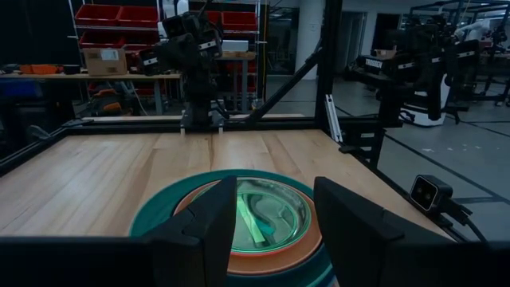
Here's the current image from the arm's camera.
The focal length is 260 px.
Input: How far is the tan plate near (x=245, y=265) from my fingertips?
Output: 17.9 centimetres.
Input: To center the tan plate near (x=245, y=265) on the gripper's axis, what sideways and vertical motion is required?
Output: 2.2 centimetres left / 14.4 centimetres down.
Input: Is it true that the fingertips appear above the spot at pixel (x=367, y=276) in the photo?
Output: Yes.
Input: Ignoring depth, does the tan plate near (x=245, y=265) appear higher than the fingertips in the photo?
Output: No.
